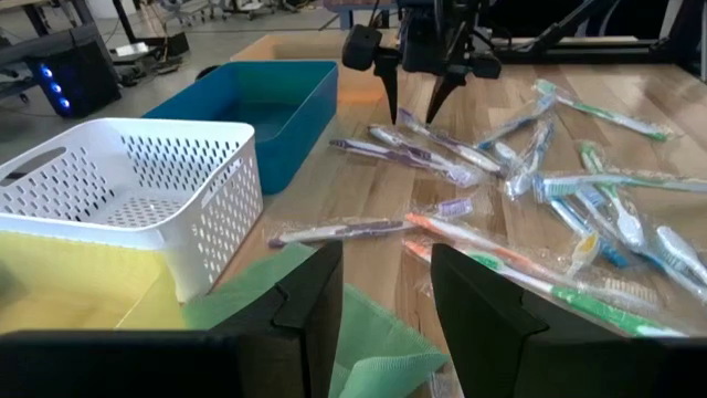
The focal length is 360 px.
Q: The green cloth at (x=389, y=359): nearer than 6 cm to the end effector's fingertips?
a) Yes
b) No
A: b)
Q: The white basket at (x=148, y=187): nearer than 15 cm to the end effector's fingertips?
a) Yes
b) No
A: b)
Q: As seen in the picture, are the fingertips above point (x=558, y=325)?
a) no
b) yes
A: b)
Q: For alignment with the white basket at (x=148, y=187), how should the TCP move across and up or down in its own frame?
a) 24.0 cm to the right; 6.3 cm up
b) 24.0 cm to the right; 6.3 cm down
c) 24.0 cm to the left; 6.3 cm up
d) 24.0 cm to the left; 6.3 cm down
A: d)
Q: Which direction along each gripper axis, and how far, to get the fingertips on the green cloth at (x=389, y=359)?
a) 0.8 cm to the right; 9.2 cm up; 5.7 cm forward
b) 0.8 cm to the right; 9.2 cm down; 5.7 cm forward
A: b)
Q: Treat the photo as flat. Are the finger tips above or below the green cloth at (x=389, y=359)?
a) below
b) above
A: b)
